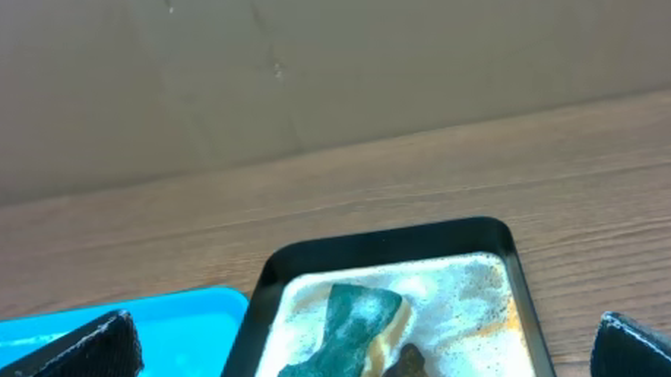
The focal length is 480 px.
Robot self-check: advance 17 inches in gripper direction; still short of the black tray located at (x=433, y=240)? no
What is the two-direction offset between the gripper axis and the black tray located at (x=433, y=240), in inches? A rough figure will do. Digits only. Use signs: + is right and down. 2, 5
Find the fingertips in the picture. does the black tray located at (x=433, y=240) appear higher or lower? higher
